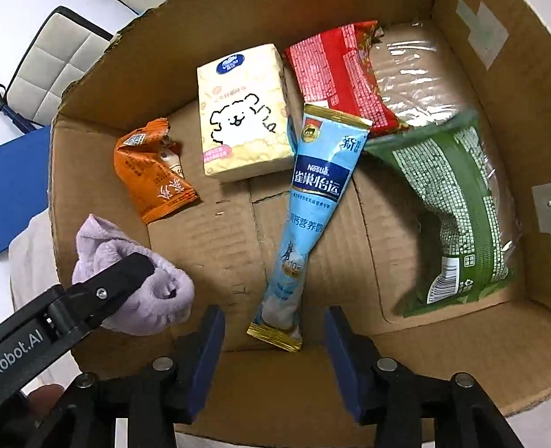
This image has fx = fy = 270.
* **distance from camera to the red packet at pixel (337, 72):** 170 mm.
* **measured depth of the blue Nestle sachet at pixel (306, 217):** 181 mm.
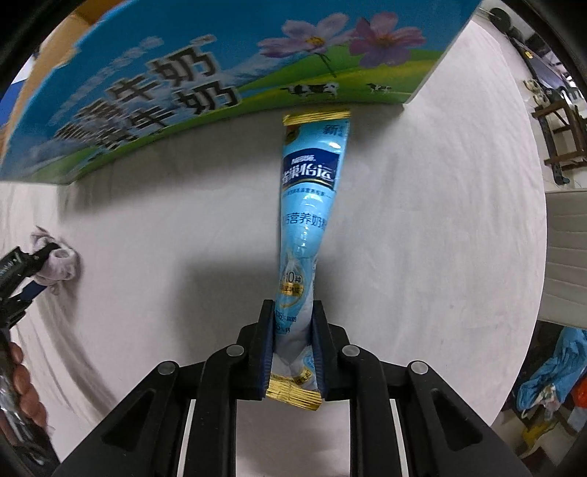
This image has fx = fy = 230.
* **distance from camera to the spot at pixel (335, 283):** 118 mm.
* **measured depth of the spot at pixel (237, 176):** 122 mm.
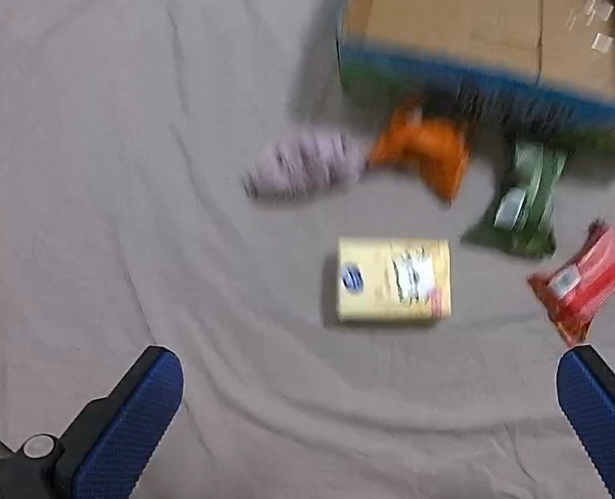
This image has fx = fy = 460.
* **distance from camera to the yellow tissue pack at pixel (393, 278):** 332 mm.
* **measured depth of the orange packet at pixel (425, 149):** 347 mm.
